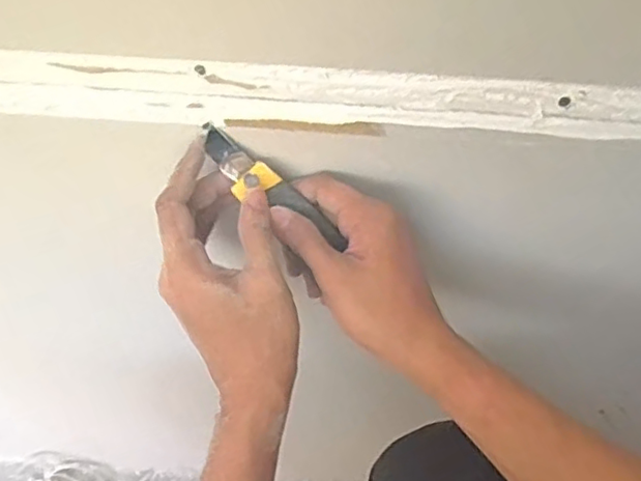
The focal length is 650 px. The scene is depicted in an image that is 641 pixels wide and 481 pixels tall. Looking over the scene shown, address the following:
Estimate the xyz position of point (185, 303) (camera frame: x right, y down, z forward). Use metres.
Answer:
(-0.082, 0.038, 0.393)

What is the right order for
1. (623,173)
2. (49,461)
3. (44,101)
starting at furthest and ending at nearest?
(49,461) > (623,173) > (44,101)

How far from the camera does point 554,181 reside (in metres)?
0.488

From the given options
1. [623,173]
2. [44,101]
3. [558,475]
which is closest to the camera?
[558,475]

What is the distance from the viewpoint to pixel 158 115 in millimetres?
426

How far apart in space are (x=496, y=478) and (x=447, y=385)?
70 millimetres

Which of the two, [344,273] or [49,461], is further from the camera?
[49,461]

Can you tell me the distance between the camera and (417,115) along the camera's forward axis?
425 millimetres

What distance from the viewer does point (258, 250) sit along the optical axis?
0.409 m

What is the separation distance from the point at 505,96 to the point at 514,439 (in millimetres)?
209

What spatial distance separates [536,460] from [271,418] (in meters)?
0.157

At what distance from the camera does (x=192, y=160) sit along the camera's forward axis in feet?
1.367

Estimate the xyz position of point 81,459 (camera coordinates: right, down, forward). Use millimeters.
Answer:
(-311, 284, 830)

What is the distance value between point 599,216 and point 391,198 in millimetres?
168

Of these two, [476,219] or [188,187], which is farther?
[476,219]

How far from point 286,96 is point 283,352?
0.162 meters

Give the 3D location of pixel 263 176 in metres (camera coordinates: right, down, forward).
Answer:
(-0.039, -0.043, 0.439)

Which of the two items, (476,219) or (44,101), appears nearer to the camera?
(44,101)

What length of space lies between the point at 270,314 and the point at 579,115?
235mm

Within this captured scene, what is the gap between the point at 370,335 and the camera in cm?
41.3

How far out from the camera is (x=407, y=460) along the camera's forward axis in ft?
1.447

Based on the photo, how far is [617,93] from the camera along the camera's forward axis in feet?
1.370

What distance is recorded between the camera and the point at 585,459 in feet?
1.240
